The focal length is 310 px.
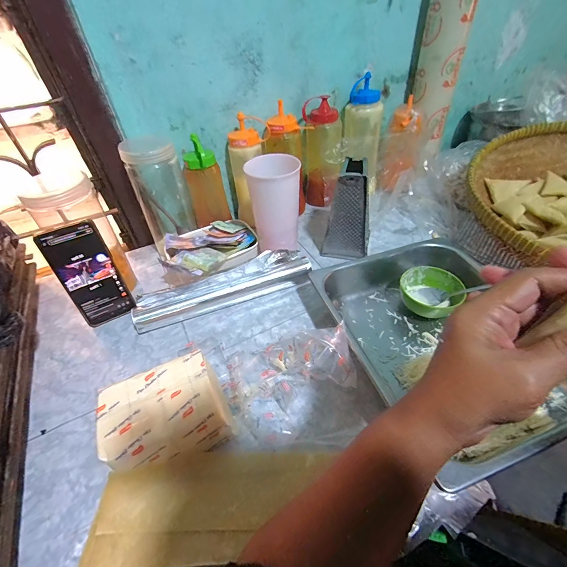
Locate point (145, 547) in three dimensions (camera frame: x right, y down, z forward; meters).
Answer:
(-0.135, 0.258, 0.299)

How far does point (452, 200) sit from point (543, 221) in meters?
0.171

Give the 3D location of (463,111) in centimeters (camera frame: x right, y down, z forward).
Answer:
(52.2, -49.7, 88.4)

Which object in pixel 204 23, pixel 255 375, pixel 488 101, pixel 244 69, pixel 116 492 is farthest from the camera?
pixel 488 101

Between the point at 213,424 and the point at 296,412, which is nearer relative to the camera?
the point at 213,424

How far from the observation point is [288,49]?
21.92 inches

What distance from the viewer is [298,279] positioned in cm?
54.3

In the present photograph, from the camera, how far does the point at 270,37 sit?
0.535 m

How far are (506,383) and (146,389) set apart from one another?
0.332m

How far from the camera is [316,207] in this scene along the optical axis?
0.734 m

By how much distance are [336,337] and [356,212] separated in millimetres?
254

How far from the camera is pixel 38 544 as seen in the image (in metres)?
0.307

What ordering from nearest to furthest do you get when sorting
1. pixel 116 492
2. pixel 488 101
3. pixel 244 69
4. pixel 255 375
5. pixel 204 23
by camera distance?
pixel 116 492 < pixel 255 375 < pixel 204 23 < pixel 244 69 < pixel 488 101

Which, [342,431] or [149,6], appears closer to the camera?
[342,431]

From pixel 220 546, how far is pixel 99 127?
624 mm

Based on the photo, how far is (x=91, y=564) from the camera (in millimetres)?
293

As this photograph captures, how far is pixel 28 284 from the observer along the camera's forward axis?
532 millimetres

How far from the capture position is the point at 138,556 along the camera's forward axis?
0.965ft

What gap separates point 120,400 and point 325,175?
0.584 metres

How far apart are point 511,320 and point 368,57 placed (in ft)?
2.241

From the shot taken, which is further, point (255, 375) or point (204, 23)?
point (204, 23)

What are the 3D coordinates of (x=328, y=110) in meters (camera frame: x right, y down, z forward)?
(0.094, -0.359, 0.636)

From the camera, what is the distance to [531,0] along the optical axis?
2.229 feet
